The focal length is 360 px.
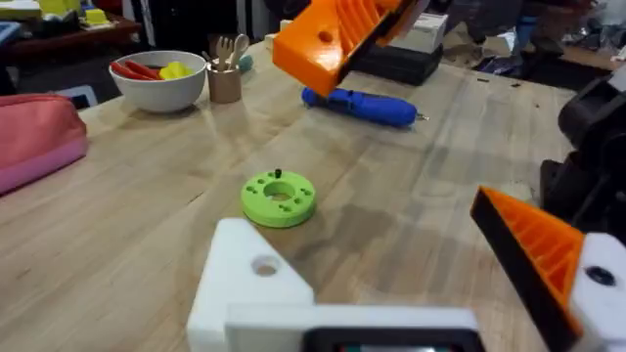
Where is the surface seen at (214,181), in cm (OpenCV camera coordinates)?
(-12.5, 0.2, 46.5)

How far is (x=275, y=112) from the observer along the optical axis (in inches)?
25.08

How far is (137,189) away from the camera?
444 mm

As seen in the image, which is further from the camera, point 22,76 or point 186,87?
point 22,76

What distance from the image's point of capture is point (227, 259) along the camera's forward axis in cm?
13.6

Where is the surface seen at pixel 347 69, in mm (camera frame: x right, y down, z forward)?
(21, -62, 200)

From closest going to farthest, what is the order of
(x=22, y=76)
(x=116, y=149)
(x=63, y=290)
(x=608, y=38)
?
(x=63, y=290)
(x=116, y=149)
(x=608, y=38)
(x=22, y=76)

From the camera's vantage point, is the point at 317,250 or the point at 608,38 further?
the point at 608,38

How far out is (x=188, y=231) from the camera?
1.283ft

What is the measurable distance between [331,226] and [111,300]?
22.7 cm

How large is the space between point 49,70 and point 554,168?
11.477ft

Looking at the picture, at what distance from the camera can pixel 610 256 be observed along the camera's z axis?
0.476 feet

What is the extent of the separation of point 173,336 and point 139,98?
40.3 cm

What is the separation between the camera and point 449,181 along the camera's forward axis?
496mm

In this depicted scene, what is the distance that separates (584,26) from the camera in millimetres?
1500

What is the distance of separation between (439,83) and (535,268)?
0.700 metres

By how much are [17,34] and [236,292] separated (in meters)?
1.501

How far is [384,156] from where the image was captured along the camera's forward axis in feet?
1.766

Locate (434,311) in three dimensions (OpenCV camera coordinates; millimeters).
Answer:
(42, 45, 121)

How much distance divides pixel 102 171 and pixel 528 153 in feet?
2.081

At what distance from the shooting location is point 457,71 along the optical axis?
2.860 feet

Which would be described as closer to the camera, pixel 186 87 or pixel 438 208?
pixel 438 208

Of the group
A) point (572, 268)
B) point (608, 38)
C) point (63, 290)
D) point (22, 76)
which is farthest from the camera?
point (22, 76)
